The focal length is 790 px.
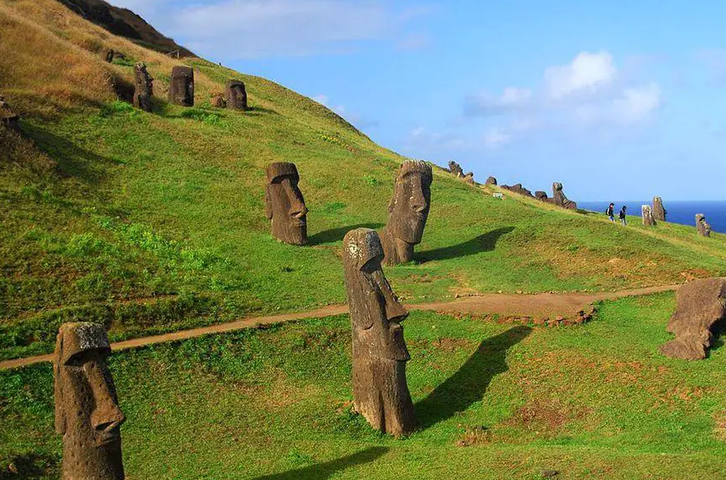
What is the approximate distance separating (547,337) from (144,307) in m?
12.2

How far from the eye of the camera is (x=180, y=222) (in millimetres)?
34144

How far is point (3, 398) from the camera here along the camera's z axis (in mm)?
18639

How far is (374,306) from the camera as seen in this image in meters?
18.8

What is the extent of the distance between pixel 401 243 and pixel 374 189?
11.4 m

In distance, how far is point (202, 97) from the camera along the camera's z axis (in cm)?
5743

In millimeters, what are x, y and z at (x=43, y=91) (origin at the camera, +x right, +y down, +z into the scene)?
(-17727, -8273, 43844)

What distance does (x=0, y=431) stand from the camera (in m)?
17.4

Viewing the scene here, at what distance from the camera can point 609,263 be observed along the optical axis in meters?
31.9

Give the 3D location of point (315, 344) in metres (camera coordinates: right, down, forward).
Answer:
(-1.42, 3.15, 23.55)

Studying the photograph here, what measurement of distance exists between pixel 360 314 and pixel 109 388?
7.05 meters

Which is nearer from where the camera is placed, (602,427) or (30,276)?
(602,427)

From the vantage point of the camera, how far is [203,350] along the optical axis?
22393 mm

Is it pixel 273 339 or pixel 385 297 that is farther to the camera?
pixel 273 339

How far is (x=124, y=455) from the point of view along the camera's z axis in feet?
55.8

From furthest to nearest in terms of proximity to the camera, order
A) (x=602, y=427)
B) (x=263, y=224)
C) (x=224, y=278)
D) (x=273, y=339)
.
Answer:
(x=263, y=224) > (x=224, y=278) > (x=273, y=339) > (x=602, y=427)

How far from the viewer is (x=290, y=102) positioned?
7087 centimetres

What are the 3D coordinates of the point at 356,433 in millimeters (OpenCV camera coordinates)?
(-162, 4613, 18651)

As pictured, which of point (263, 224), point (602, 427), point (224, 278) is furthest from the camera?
point (263, 224)

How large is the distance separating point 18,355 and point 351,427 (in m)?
8.98

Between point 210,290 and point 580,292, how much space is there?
13.3m

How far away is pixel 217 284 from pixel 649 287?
1566cm

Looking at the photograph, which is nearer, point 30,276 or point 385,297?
point 385,297
